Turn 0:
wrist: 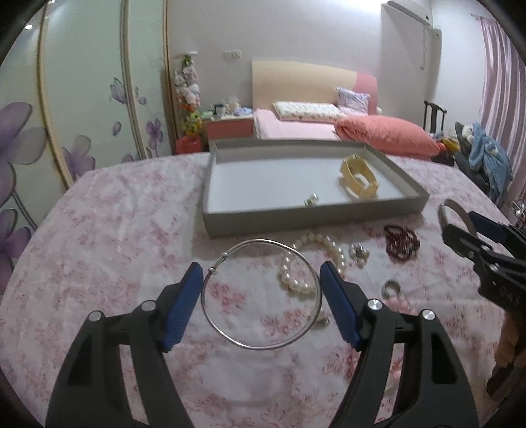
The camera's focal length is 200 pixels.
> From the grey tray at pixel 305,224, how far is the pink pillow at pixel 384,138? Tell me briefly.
~114.1 cm
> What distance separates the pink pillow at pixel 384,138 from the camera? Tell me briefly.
That's 99.4 cm.
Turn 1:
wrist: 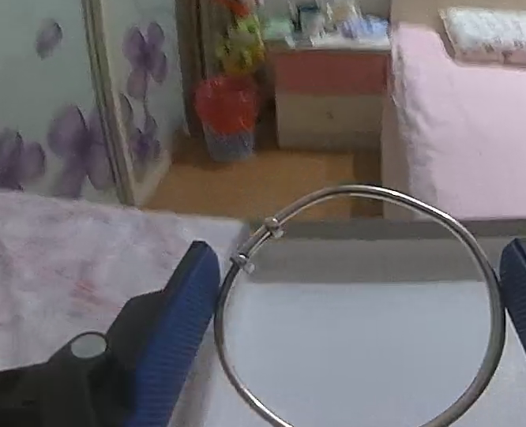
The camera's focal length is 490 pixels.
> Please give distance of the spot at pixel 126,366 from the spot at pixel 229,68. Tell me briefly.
Looks like 199.4 cm.
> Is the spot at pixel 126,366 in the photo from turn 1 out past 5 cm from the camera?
Yes.
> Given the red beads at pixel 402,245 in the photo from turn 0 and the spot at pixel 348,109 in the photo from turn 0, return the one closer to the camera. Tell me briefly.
The red beads at pixel 402,245 in the photo from turn 0 is closer.
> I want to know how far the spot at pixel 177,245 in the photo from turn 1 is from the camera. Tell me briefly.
It's 34.6 cm away.
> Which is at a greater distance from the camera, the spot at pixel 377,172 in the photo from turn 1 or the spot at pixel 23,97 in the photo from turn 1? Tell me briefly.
The spot at pixel 377,172 in the photo from turn 1 sits farther back.
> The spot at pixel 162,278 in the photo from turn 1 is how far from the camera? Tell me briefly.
I'd estimate 31.7 cm.
